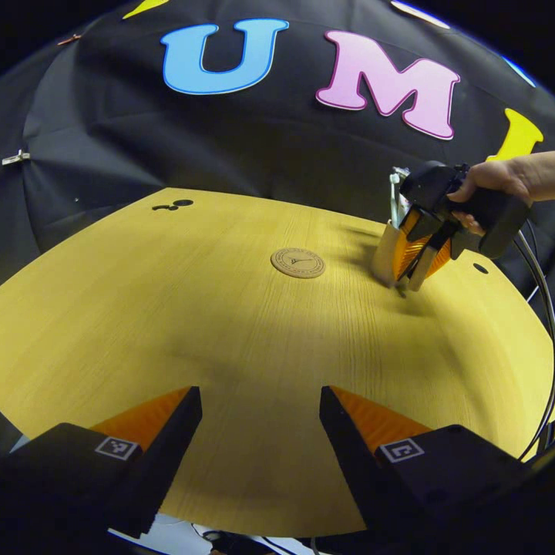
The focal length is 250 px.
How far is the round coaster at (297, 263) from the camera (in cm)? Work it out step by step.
True span ≈ 8.8 cm
Opposite edges: (272, 263), (324, 263)
Span in pixels = 324 − 272 = 52 px
Distance = focal length × true span ÷ span in pixels = 250 × 8.8 ÷ 52 = 42.3 cm
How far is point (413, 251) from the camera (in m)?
0.29
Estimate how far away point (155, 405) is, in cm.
10.9
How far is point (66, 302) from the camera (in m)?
0.25
